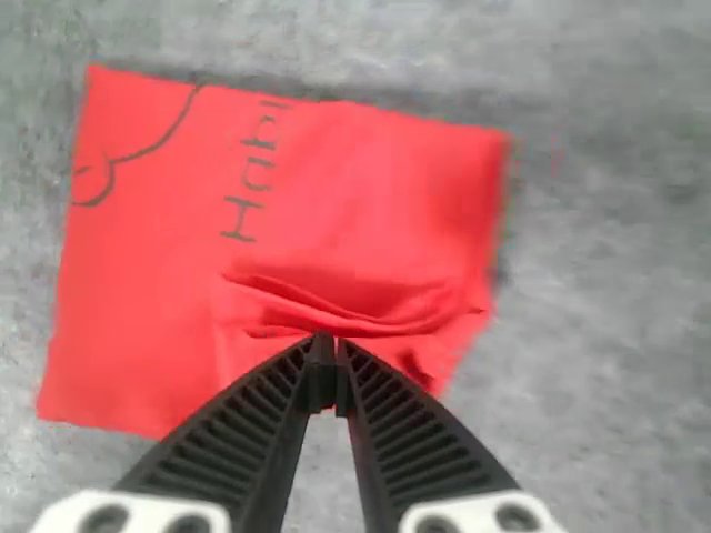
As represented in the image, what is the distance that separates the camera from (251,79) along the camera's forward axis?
193 mm

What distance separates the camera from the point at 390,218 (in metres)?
0.191

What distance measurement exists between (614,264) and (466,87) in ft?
0.296

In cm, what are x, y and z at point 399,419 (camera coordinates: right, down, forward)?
(0.7, 3.1, 10.3)

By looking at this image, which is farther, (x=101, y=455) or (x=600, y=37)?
(x=101, y=455)

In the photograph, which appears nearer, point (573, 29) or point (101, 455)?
point (573, 29)

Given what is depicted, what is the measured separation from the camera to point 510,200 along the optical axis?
0.639 ft

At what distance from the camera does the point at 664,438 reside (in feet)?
0.698

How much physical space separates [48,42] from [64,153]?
0.043m

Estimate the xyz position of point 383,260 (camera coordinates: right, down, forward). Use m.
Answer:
(0.007, -0.003, 0.192)

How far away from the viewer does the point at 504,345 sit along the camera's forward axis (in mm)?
208

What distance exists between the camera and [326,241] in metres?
0.194

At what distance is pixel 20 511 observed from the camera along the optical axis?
0.806 feet

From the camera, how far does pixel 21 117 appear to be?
0.203 metres

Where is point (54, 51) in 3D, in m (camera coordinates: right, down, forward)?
(-0.122, -0.085, 0.196)

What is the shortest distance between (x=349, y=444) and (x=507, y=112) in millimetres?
155

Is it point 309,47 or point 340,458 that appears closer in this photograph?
point 309,47

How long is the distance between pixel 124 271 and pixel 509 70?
16.8 cm

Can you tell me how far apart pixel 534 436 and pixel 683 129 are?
0.135 m

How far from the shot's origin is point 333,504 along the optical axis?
233mm
